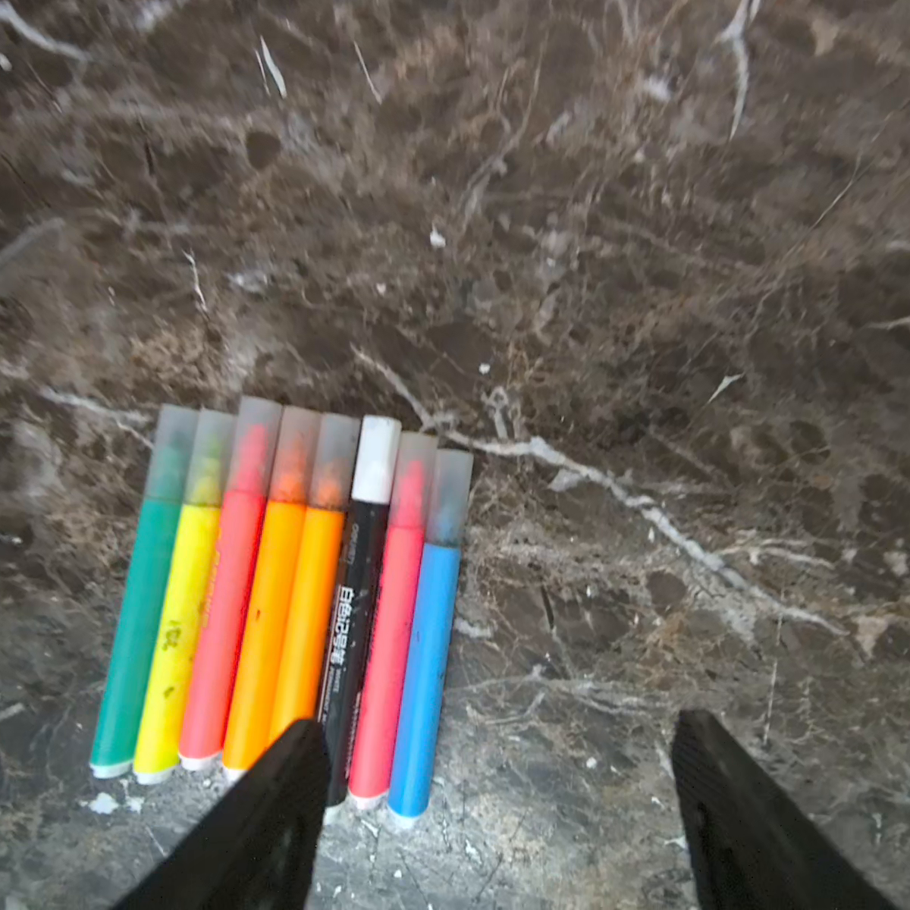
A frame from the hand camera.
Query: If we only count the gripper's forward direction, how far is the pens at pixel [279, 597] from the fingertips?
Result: 9.2 cm
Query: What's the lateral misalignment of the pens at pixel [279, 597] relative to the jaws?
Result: left: 8.8 cm
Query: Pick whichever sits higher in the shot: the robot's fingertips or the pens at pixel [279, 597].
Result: the pens at pixel [279, 597]
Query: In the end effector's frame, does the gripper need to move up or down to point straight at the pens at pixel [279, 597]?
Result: down
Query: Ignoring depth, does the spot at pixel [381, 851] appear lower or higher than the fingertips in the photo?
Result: lower
